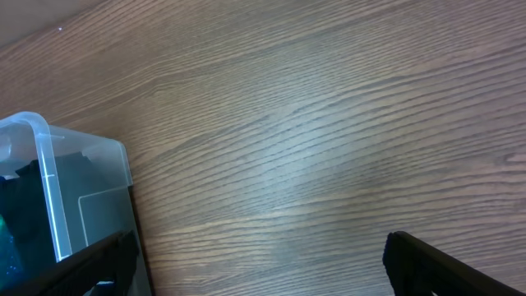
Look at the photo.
The approach depth from the fingertips to the container at column 66, row 182 is about 16.6 centimeters.
To bring the tool in line with the container at column 66, row 182, nudge it left.
